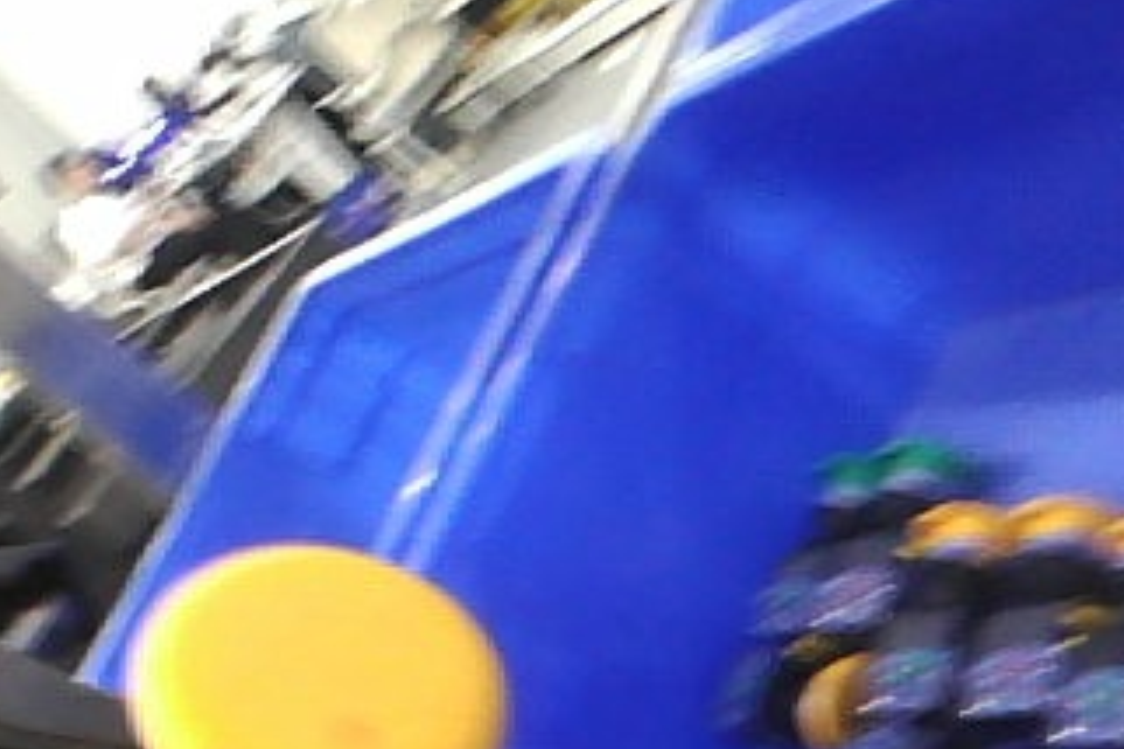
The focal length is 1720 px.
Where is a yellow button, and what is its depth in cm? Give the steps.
Location: (313, 687)
Opposite edges: (131, 696), (505, 696)
Apparent size = 505 - 131 = 374 px
Actual size ≈ 3.9 cm
Distance = focal length · actual size / apparent size = 1720 · 3.9 / 374 = 17.9 cm
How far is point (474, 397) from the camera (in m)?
0.695
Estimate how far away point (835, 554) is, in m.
0.649
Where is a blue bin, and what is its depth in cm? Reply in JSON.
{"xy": [1101, 197], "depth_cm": 58.6}
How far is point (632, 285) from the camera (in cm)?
67.1
